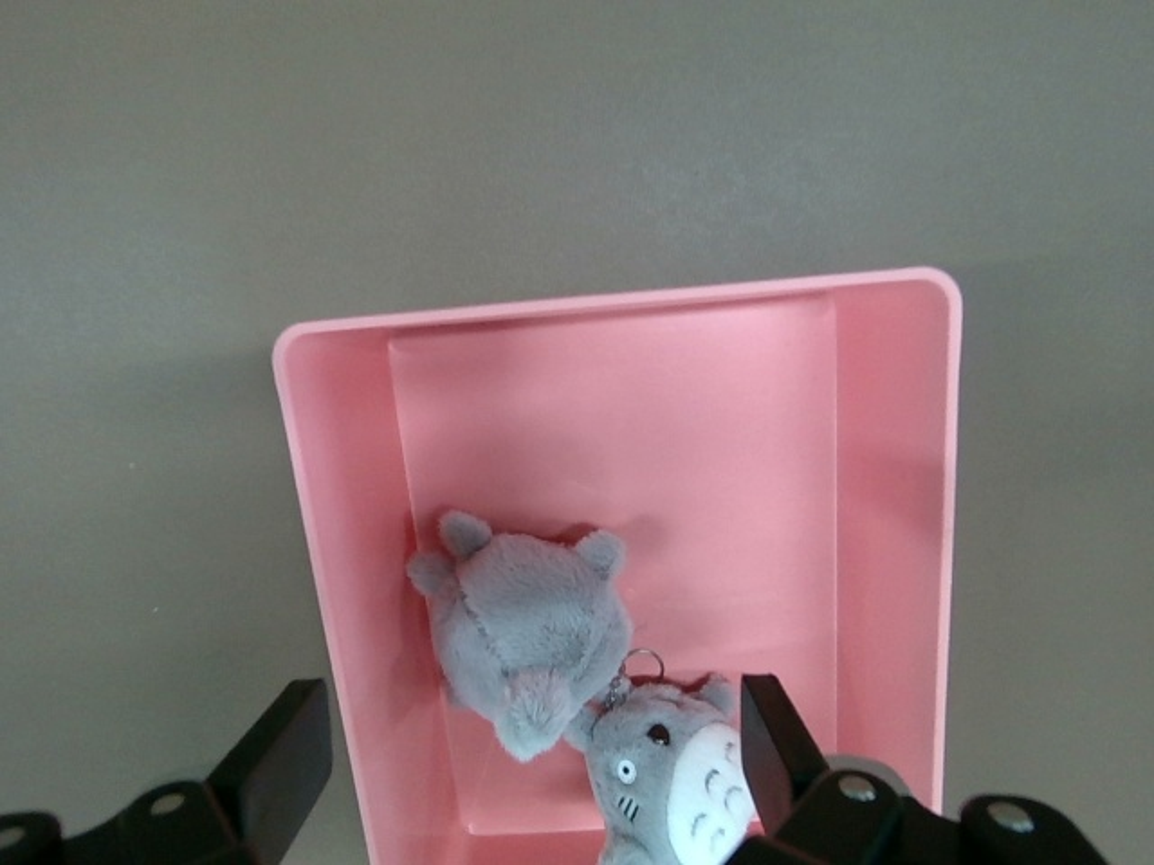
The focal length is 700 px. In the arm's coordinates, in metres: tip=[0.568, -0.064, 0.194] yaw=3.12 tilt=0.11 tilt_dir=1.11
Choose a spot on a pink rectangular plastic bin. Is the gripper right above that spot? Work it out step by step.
Pink rectangular plastic bin: at (754, 431)
Where the gripper would land: (574, 469)
Gap right in the image ~ 0.091 m
Gap up in the image ~ 0.019 m
Image right, in the arm's axes = (cos(yaw), sin(yaw)) = (cos(3.12), sin(3.12)) = (-1.000, 0.022)
Image up, in the arm's axes = (-sin(yaw), cos(yaw)) = (-0.022, -1.000)
Move = gap right * image right + gap up * image up = 0.091 * (-1.000, 0.022) + 0.019 * (-0.022, -1.000) = (-0.091, -0.017) m
Goal = tip + move = (0.568, -0.064) + (-0.091, -0.017) = (0.477, -0.081) m
Length of the move = sqrt((-0.091)**2 + (-0.017)**2) = 0.093 m
Lined up (within 0.02 m)? 0.093 >= 0.02, so no
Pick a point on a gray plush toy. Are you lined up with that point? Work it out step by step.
Gray plush toy: at (531, 622)
Where the gripper would land: (574, 469)
Gap right in the image ~ -0.016 m
Gap up in the image ~ -0.050 m
Image right, in the arm's axes = (cos(yaw), sin(yaw)) = (cos(3.12), sin(3.12)) = (-1.000, 0.022)
Image up, in the arm's axes = (-sin(yaw), cos(yaw)) = (-0.022, -1.000)
Move = gap right * image right + gap up * image up = -0.016 * (-1.000, 0.022) + (-0.050) * (-0.022, -1.000) = (0.017, 0.050) m
Goal = tip + move = (0.568, -0.064) + (0.017, 0.050) = (0.585, -0.014) m
Length of the move = sqrt(0.017**2 + 0.050**2) = 0.053 m
Lined up (within 0.02 m)? 0.053 >= 0.02, so no
